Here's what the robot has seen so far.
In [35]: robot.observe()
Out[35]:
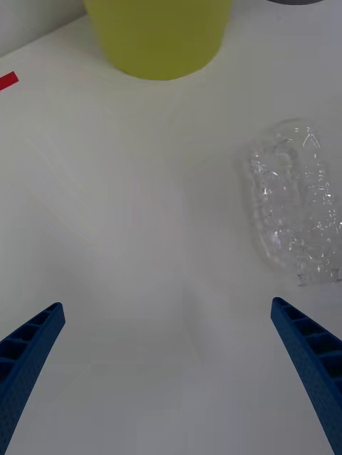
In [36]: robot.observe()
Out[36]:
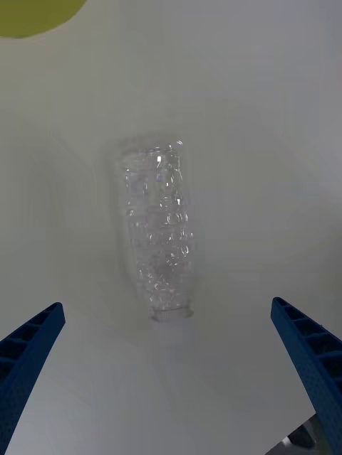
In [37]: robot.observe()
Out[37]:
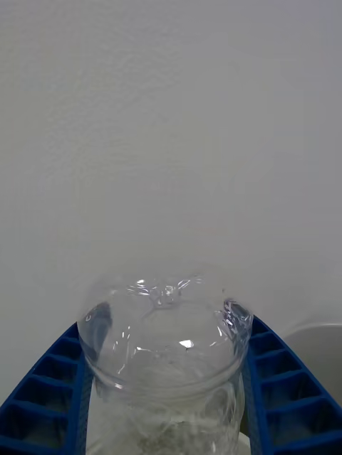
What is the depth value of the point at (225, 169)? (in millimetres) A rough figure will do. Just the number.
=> 277
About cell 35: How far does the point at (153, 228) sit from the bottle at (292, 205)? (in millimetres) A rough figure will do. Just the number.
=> 138
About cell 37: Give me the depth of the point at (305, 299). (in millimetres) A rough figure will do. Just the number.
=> 346
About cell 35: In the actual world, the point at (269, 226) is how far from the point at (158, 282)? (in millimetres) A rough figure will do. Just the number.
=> 118
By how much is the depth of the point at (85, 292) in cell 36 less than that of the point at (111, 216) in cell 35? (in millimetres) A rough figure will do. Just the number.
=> 39
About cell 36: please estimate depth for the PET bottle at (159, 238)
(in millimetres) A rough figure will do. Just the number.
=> 248
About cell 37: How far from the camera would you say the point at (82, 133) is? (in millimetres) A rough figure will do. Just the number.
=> 249
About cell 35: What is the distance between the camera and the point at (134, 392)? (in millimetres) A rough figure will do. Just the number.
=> 236
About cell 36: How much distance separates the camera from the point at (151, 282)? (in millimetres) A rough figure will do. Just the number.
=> 247
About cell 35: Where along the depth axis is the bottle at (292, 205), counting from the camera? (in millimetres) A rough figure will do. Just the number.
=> 273
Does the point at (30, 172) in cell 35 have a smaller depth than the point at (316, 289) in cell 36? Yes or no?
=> No.
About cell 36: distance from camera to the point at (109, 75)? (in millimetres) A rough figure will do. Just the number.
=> 251
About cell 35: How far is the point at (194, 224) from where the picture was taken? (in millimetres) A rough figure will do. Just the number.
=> 276
